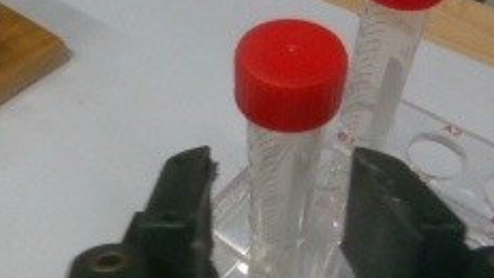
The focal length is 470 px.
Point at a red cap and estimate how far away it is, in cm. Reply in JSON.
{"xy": [289, 52], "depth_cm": 8.3}
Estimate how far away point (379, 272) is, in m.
0.085
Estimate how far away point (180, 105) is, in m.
0.254
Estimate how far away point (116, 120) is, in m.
0.248
